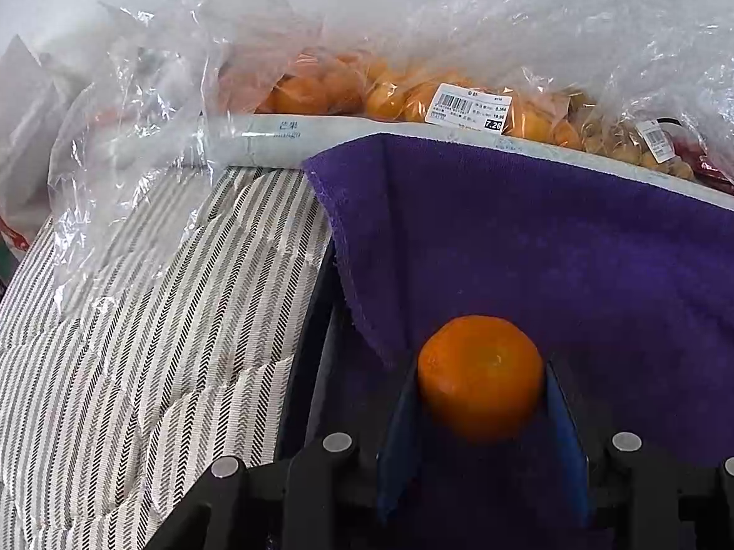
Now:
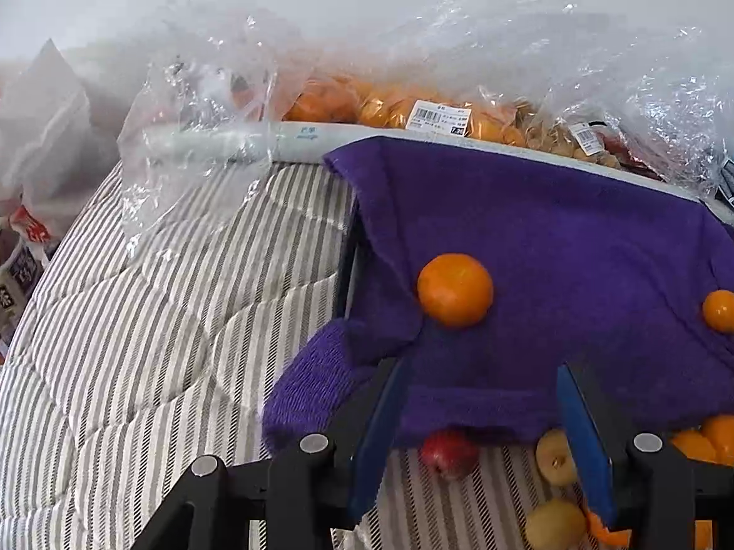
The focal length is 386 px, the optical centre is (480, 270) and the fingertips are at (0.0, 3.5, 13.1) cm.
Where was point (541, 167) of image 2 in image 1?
[599, 179]
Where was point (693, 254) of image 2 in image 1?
out of view
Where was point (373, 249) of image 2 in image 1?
[352, 318]
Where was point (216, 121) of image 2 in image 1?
[166, 120]
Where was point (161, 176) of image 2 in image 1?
[90, 203]
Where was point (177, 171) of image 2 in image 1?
[111, 193]
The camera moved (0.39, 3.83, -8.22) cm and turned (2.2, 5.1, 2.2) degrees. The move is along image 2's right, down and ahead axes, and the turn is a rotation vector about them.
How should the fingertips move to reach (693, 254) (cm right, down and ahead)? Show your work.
Match in image 1: out of view, so can't triangulate
Depth ≈ 30.8 cm
Right of the camera ≈ 19.1 cm
Down from the camera ≈ -1.4 cm
Offset = (right, down, depth) - fingertips = (19.1, -1.4, 30.8) - (0.0, 3.5, 13.1) = (19.1, -4.9, 17.7) cm
Between the fingers? no
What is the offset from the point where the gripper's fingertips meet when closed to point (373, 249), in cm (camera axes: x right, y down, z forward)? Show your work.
Match in image 1: (352, 318)
Lens distortion: small
With the camera's turn undone = (352, 318) rotated by (-2.2, -5.1, -2.2) degrees = (314, 341)
Parallax in y = 341 - 249 = 92 px
Pixels from centre = 341 - 270 = 71 px
Depth = (focal length · move down - pixels from centre · move ahead) / parallax = (386 · 3.83 - 71 · (-8.22)) / 92 = (1478.38 - (-583.62)) / 92 = 2062 / 92 = 22.4 cm
Right of the camera ≈ -6.4 cm
Down from the camera ≈ -1.2 cm
Offset = (right, down, depth) - fingertips = (-6.4, -1.2, 22.4) - (0.0, 3.5, 13.1) = (-6.4, -4.7, 9.3) cm
Between the fingers? no
